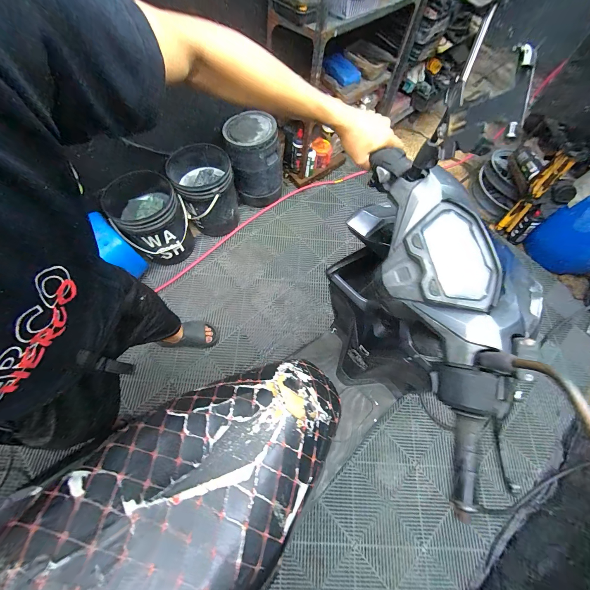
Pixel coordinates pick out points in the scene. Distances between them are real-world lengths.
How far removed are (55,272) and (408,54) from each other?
2.023 metres

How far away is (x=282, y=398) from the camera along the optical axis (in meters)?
0.534

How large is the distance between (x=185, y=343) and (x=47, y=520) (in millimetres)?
922

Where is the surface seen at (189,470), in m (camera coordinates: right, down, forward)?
(-0.181, 0.303, 0.455)

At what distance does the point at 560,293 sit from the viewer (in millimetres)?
1499

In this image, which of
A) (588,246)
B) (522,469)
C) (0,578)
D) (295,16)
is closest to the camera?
(0,578)

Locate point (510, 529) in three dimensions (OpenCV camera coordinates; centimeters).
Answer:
(87.9, 95.5, 107.6)

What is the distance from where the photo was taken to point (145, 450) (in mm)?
474

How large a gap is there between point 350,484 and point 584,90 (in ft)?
5.940

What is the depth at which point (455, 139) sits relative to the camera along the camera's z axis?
31.6 centimetres

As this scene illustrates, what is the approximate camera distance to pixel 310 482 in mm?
522

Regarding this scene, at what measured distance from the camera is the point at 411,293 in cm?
40.1

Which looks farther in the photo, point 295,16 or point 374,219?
point 295,16

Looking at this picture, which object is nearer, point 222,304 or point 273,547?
point 273,547

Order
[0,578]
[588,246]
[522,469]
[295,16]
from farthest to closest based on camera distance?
[588,246] → [522,469] → [295,16] → [0,578]

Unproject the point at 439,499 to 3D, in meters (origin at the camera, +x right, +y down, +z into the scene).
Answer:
(0.605, 0.858, 1.107)

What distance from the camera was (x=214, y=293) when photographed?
1.406 metres

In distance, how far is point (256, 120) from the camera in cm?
134.5

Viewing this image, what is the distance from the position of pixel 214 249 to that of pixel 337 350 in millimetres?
897

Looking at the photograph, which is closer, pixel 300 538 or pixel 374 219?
pixel 374 219

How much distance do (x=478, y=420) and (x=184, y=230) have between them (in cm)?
137.8

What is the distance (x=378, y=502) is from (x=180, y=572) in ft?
3.239

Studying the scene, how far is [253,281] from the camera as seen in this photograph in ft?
4.757
